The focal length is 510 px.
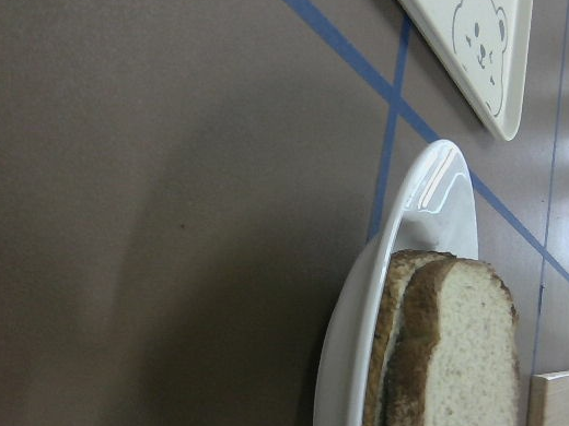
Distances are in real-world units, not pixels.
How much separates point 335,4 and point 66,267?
0.536 feet

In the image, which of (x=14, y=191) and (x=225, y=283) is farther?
(x=225, y=283)

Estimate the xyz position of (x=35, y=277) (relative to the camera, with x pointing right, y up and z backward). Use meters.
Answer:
(-0.062, -0.016, -0.129)

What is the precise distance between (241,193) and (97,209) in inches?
2.21

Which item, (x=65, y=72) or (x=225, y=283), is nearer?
(x=65, y=72)

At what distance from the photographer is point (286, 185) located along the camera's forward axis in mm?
204

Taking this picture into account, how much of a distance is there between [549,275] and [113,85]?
1.921ft

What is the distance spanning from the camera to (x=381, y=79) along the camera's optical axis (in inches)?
10.36

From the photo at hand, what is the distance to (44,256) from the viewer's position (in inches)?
5.15

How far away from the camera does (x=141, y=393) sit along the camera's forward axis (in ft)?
0.502

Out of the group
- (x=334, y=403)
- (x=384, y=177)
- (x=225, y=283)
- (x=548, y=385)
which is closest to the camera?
(x=334, y=403)

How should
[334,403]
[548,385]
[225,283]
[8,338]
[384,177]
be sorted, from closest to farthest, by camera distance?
[8,338] → [334,403] → [225,283] → [384,177] → [548,385]

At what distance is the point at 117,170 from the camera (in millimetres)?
147

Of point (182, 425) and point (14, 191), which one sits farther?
point (182, 425)

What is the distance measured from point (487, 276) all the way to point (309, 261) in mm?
75

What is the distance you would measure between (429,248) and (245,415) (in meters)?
0.133

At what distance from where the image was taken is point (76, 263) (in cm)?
13.7

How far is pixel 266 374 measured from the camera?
0.646ft

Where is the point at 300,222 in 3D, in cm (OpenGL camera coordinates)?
(0.7, -0.4, -21.2)

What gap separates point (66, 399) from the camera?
135mm

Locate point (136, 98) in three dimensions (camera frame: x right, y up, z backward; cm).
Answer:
(-4.3, 3.3, -15.1)

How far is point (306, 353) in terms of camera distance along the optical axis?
0.217 meters

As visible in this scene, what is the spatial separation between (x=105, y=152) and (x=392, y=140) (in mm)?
171
